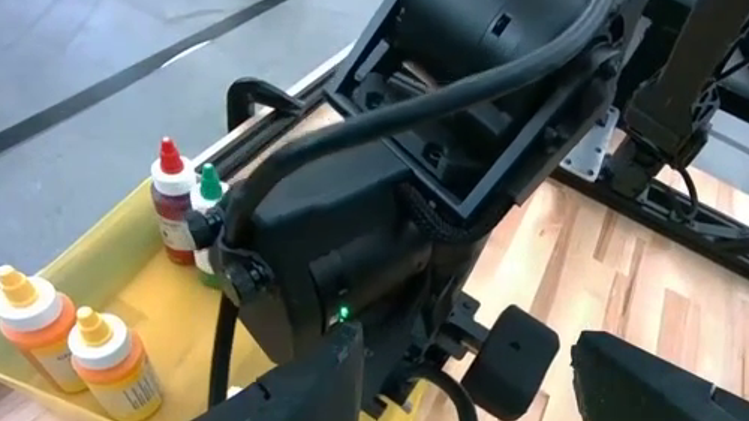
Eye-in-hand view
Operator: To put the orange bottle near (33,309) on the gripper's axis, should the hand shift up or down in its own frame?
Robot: Down
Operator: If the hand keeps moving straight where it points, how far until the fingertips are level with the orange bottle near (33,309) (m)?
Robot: 0.14 meters
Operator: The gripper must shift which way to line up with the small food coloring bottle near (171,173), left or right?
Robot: Left
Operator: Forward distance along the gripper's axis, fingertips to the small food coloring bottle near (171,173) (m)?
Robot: 0.24 meters
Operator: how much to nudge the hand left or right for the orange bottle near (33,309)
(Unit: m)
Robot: 0.23 meters left
